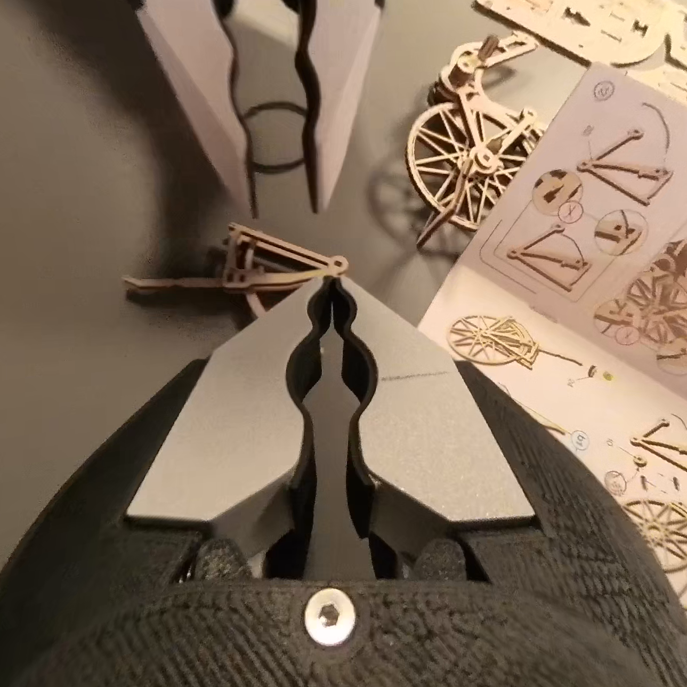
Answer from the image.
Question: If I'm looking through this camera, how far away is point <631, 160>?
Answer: 6 inches

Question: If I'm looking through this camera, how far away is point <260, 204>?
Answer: 7 inches

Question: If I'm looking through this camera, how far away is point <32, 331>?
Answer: 6 inches

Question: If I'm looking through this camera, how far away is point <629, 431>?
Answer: 7 inches

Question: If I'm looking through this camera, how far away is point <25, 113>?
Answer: 7 inches

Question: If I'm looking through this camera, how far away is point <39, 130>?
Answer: 7 inches

